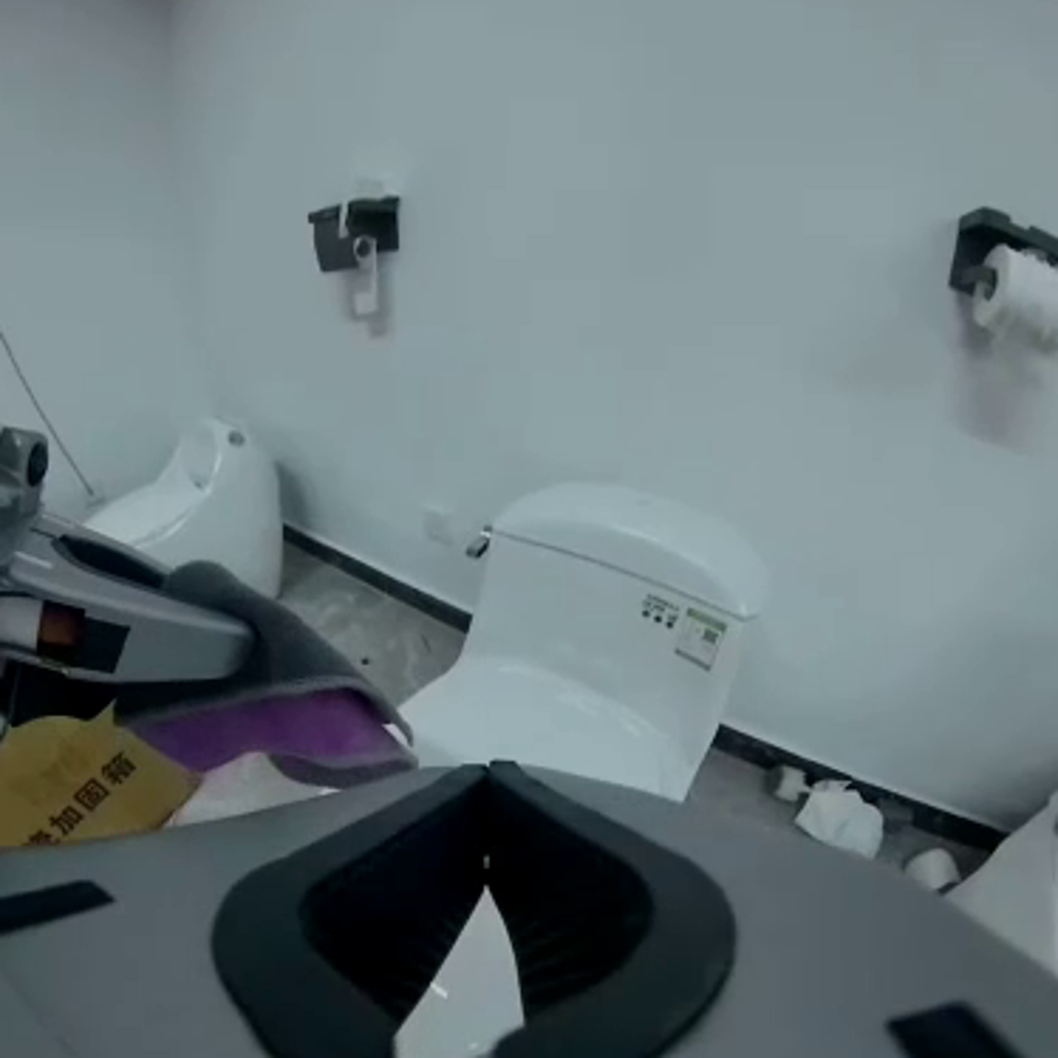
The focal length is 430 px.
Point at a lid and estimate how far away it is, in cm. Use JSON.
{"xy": [640, 533], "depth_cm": 48.6}
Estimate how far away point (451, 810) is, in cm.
9.0
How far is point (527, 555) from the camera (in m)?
0.57
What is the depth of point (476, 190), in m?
0.62
